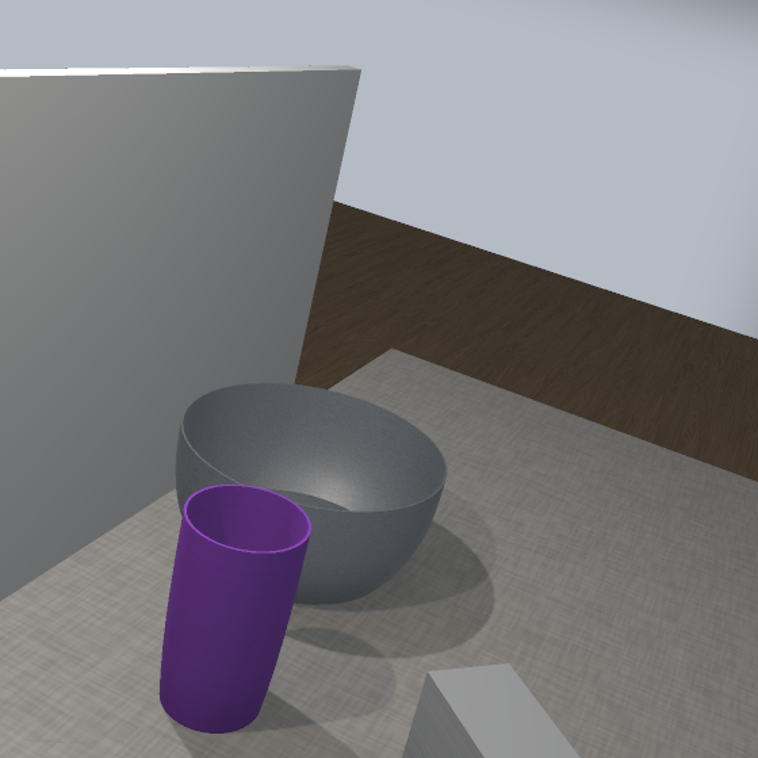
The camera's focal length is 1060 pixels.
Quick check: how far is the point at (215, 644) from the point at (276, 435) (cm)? 35 cm
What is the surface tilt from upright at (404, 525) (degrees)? 2 degrees
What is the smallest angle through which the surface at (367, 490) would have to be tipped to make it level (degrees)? 67 degrees
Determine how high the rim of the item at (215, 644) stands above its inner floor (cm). 14 cm
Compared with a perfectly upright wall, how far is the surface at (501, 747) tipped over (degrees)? 90 degrees
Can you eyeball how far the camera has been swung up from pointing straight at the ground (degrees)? 68 degrees
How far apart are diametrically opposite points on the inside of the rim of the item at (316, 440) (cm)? 22 cm
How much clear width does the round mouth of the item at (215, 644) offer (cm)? 8 cm
